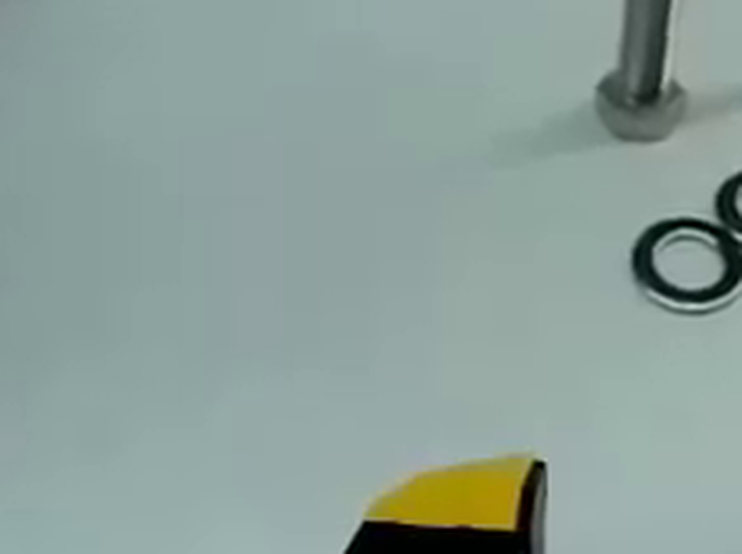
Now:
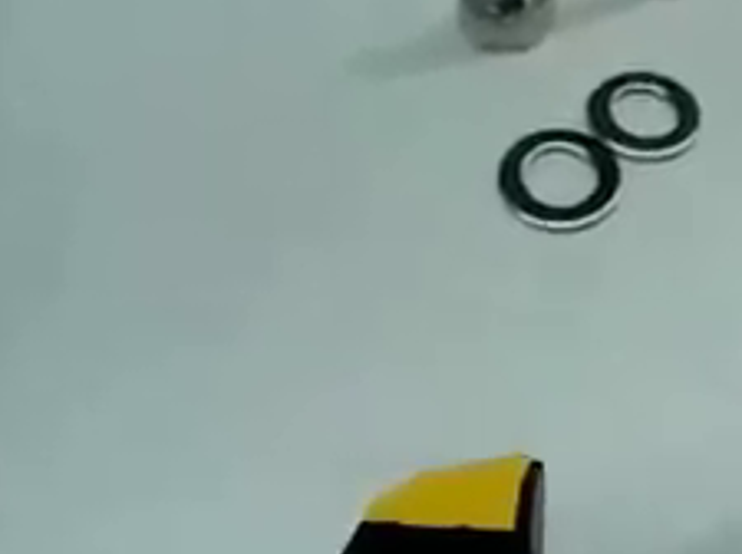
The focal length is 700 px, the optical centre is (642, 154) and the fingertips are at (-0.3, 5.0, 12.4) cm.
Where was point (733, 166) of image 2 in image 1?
out of view
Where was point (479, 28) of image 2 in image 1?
[616, 117]
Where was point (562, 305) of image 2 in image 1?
[682, 383]
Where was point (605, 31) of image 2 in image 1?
[732, 128]
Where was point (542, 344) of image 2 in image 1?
[664, 417]
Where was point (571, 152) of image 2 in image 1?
[701, 241]
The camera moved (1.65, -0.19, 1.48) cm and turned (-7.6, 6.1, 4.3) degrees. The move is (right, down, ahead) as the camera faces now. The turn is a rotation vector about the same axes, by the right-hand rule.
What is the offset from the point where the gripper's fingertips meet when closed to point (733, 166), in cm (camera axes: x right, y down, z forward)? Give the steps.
Same point in image 1: out of view, so can't triangulate
Estimated depth ~ 21.7 cm
Right of the camera = (x - centre x) * depth / focal length = (733 - 642) * 21.7 / 700 = 2.8 cm
Down from the camera = (y - centre y) * depth / focal length = (166 - 154) * 21.7 / 700 = 0.4 cm
From the fingertips = (right, down, depth) - fingertips = (2.8, 0.4, 21.7) - (-0.3, 5.0, 12.4) = (3.1, -4.6, 9.3) cm
Between the fingers? no
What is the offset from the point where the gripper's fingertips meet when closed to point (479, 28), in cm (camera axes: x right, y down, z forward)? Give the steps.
Same point in image 1: (616, 117)
Lens distortion: too large to triangulate
Estimated depth ~ 23.1 cm
Right of the camera ~ -5.5 cm
Down from the camera ~ -4.3 cm
From the fingertips = (right, down, depth) - fingertips = (-5.5, -4.3, 23.1) - (-0.3, 5.0, 12.4) = (-5.2, -9.3, 10.7) cm
Between the fingers? no
